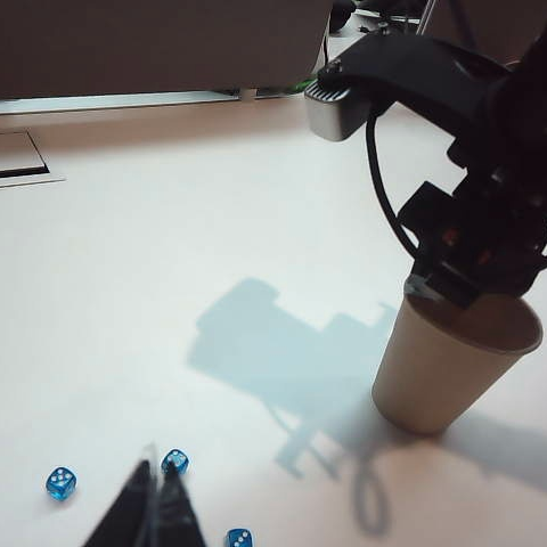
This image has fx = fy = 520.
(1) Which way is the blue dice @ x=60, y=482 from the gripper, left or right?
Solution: Looks like left.
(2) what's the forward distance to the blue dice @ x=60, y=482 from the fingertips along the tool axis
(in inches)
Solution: Approximately 4.6 in.
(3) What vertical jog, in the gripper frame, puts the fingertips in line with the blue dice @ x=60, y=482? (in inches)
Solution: Move 5.7 in down.
